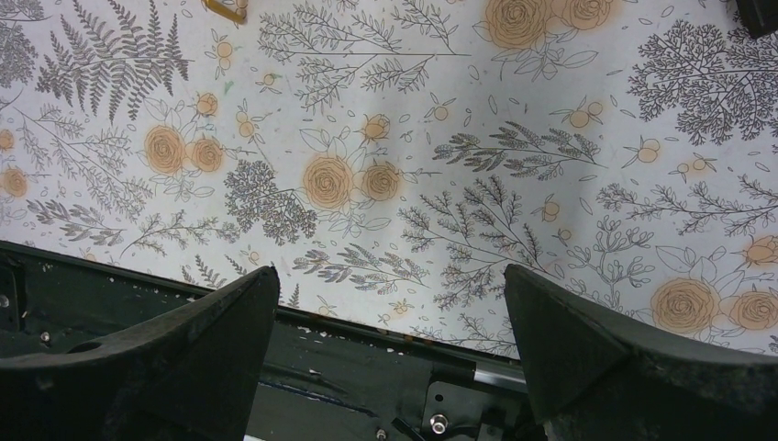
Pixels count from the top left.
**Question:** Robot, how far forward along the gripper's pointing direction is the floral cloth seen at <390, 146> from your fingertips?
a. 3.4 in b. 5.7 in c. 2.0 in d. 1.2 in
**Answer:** b

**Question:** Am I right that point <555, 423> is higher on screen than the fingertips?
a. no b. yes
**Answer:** a

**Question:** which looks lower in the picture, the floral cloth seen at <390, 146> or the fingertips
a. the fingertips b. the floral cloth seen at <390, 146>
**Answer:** a

